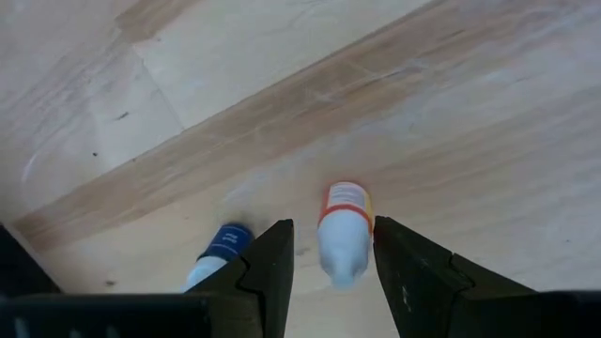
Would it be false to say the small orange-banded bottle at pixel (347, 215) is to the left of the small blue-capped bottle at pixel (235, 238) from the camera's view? yes
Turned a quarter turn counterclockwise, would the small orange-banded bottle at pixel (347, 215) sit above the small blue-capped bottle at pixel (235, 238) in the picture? yes
